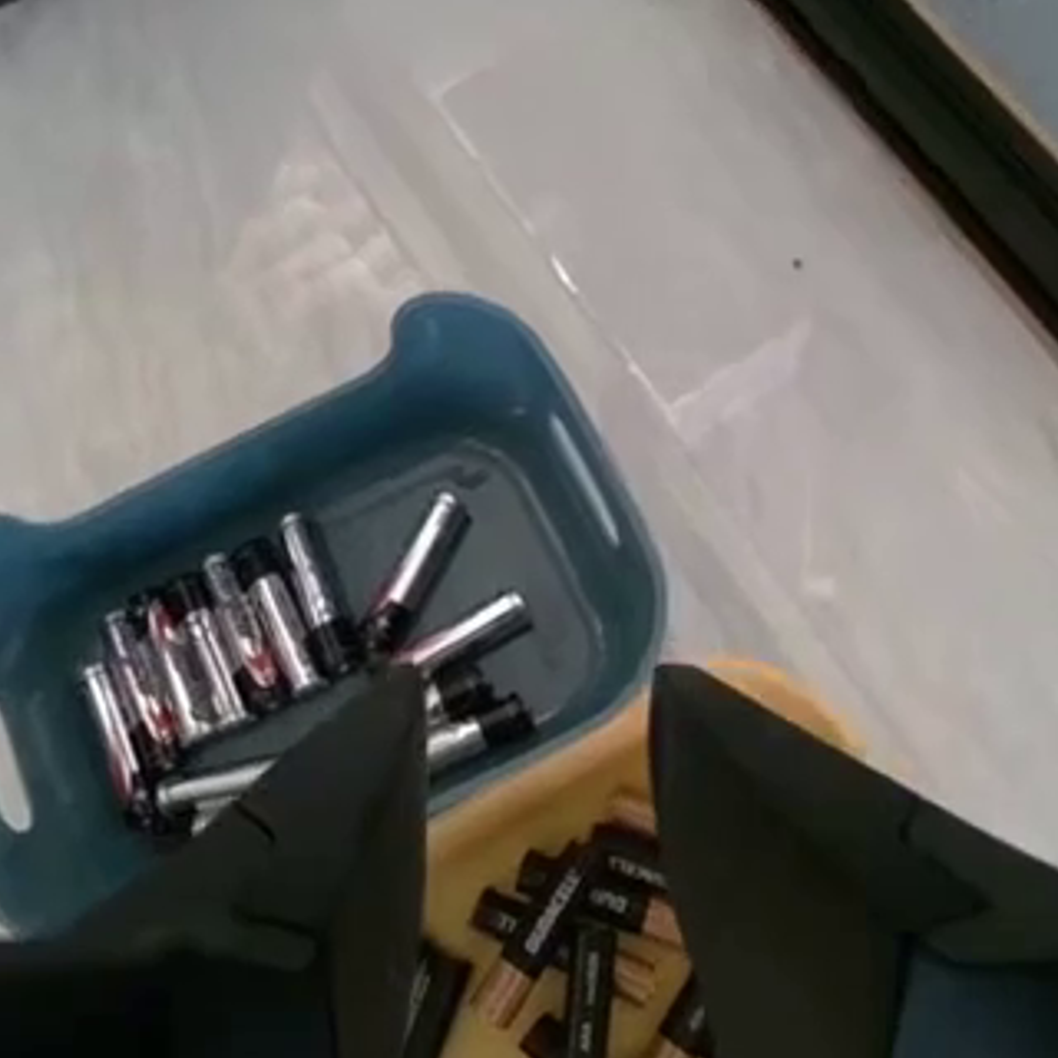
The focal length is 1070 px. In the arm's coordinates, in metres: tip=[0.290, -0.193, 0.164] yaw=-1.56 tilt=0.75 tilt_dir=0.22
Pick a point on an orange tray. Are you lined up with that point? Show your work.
Orange tray: at (583, 947)
Where the gripper would land if lowered vertically: (601, 859)
Error right in the picture ~ -0.004 m
Error up in the picture ~ -0.019 m
Picture right, in the arm's axes = (cos(yaw), sin(yaw)) = (cos(-1.56), sin(-1.56)) = (0.011, -1.000)
Picture up, in the arm's axes = (-sin(yaw), cos(yaw)) = (1.000, 0.011)
Move = error right * picture right + error up * picture up = -0.004 * (0.011, -1.000) + (-0.019) * (1.000, 0.011) = (-0.019, 0.004) m
New position = tip + move = (0.290, -0.193) + (-0.019, 0.004) = (0.271, -0.189) m
Length of the move = sqrt((-0.019)**2 + 0.004**2) = 0.019 m
Lined up (within 0.02 m)? 0.019 < 0.02, so yes
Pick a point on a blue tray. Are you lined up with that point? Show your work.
Blue tray: at (279, 666)
Where the gripper would land if lowered vertically: (601, 859)
Error right in the picture ~ -0.078 m
Error up in the picture ~ 0.049 m
Picture right, in the arm's axes = (cos(yaw), sin(yaw)) = (cos(-1.56), sin(-1.56)) = (0.011, -1.000)
Picture up, in the arm's axes = (-sin(yaw), cos(yaw)) = (1.000, 0.011)
Move = error right * picture right + error up * picture up = -0.078 * (0.011, -1.000) + 0.049 * (1.000, 0.011) = (0.048, 0.079) m
New position = tip + move = (0.290, -0.193) + (0.048, 0.079) = (0.338, -0.114) m
Length of the move = sqrt(0.048**2 + 0.079**2) = 0.092 m
Lined up (within 0.02 m)? 0.092 >= 0.02, so no
